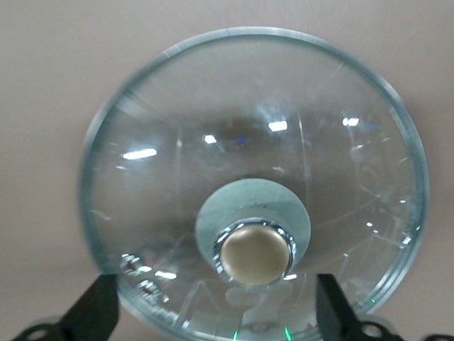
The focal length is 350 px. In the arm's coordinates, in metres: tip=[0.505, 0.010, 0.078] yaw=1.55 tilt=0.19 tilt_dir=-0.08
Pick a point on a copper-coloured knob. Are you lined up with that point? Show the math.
Copper-coloured knob: at (256, 256)
Going straight down, the gripper lands at: (220, 261)
Error right in the picture: about 0.019 m
Error up in the picture: about 0.003 m
Picture right, in the arm's axes = (cos(yaw), sin(yaw)) = (cos(1.55), sin(1.55)) = (0.021, 1.000)
Picture up, in the arm's axes = (-sin(yaw), cos(yaw)) = (-1.000, 0.021)
Move = error right * picture right + error up * picture up = 0.019 * (0.021, 1.000) + 0.003 * (-1.000, 0.021) = (-0.003, 0.019) m
Target = tip + move = (0.505, 0.010) + (-0.003, 0.019) = (0.502, 0.029) m
Length of the move = sqrt((-0.003)^2 + 0.019^2) = 0.019 m
Lined up (within 0.02 m)? 0.019 < 0.02, so yes
